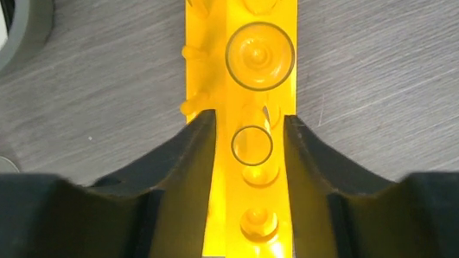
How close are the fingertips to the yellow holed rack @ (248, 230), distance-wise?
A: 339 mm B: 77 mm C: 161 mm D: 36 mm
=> B
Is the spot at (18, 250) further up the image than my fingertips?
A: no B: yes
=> A
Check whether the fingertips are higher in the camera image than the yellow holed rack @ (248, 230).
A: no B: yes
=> B
